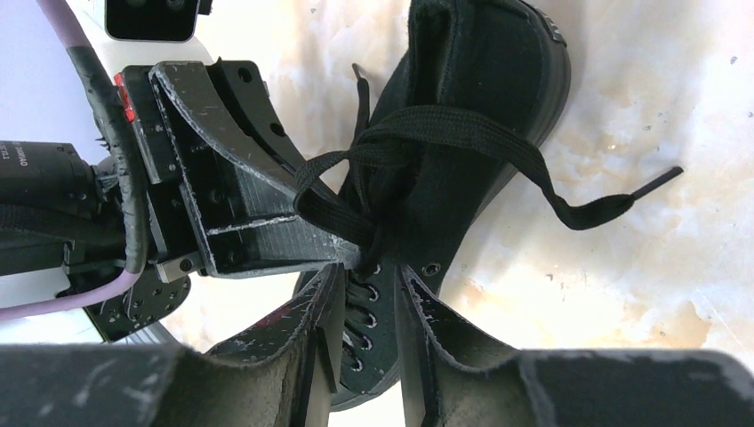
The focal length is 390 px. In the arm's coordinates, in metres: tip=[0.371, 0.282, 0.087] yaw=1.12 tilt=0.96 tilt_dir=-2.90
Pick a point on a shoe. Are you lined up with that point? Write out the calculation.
Shoe: at (453, 132)
Where the gripper would land if it went straight down: (375, 266)
Gap right in the picture ≈ 0.033 m
Gap up in the picture ≈ 0.051 m
Picture right, in the arm's axes = (cos(yaw), sin(yaw)) = (cos(1.12), sin(1.12)) = (0.436, 0.900)
Picture up, in the arm's axes = (-sin(yaw), cos(yaw)) = (-0.900, 0.436)
Move = gap right × picture right + gap up × picture up = 0.033 × (0.436, 0.900) + 0.051 × (-0.900, 0.436) = (-0.032, 0.052) m
New position = tip + move = (0.371, 0.282) + (-0.032, 0.052) = (0.339, 0.334) m
Distance to move = √((-0.032)² + 0.052²) = 0.061 m
Lined up (within 0.02 m)? 0.061 ≥ 0.02, so no
